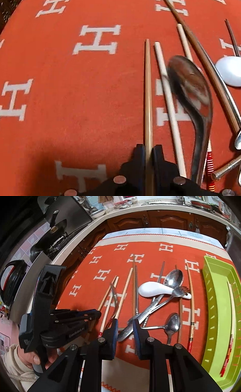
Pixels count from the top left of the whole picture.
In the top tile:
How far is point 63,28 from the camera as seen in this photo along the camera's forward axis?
17.8cm

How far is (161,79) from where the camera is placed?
0.147 meters

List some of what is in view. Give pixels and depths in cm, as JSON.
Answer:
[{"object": "paler chopstick", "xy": [168, 103], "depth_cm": 13.6}, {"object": "orange cloth", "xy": [57, 95], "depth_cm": 14.6}, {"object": "large metal spoon", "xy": [194, 95], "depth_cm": 12.0}, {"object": "light wooden chopstick", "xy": [147, 90], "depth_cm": 14.2}]

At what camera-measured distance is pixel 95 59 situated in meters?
0.159

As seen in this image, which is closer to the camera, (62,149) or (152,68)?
(62,149)

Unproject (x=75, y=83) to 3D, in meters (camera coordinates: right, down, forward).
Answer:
(-0.045, -0.014, 0.150)

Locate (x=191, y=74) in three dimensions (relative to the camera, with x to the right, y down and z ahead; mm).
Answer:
(57, -20, 117)

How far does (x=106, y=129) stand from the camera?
134 millimetres

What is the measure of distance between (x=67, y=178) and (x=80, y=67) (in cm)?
10.5

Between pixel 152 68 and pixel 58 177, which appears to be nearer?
pixel 58 177

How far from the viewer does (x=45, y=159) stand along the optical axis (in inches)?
4.92

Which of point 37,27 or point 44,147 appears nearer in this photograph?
point 44,147

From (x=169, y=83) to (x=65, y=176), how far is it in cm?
12.7

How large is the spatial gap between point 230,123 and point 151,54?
0.361 ft

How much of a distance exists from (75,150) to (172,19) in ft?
0.615

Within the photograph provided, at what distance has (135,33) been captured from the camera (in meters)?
0.171

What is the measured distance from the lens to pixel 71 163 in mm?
124

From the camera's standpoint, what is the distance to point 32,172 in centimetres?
12.0
